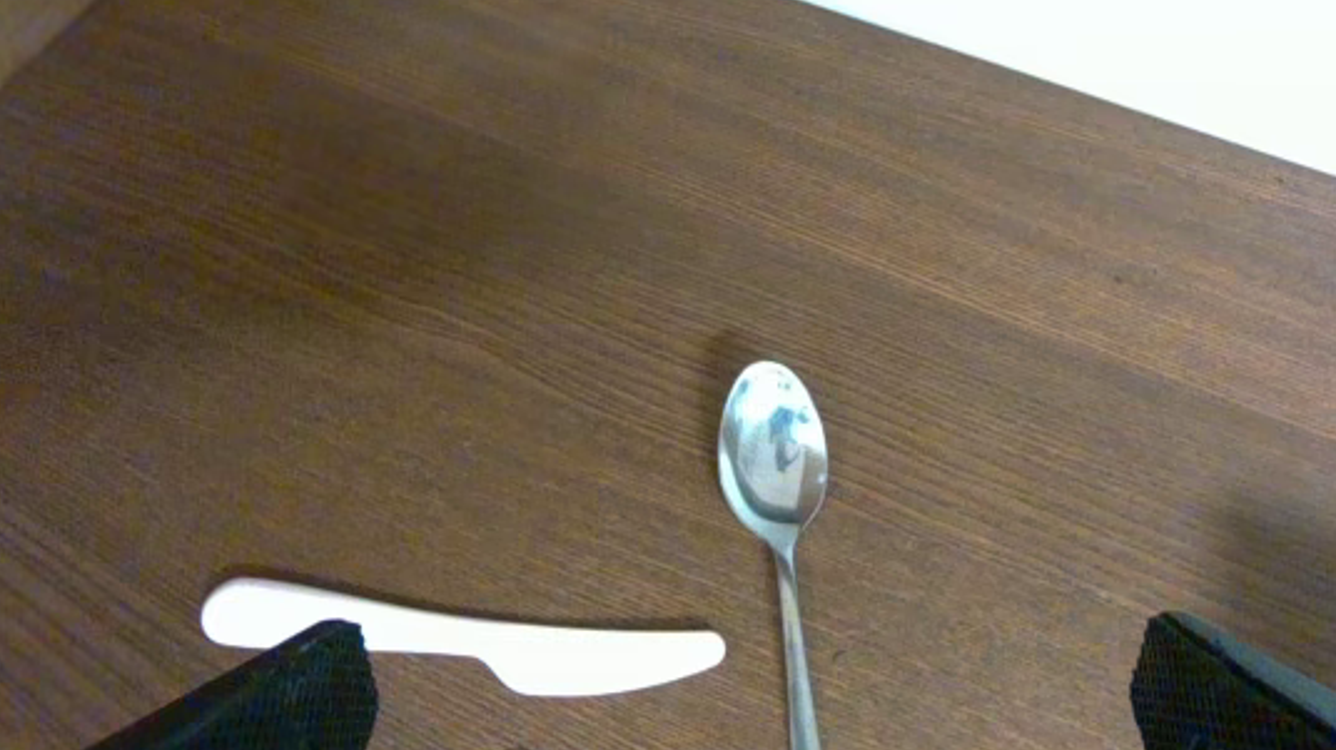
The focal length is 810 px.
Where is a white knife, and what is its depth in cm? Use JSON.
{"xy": [554, 661], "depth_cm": 27.6}
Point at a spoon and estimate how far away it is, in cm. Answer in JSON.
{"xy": [771, 427], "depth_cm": 29.6}
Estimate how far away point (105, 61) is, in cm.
38.7
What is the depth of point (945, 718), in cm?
27.7
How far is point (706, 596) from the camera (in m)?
0.290
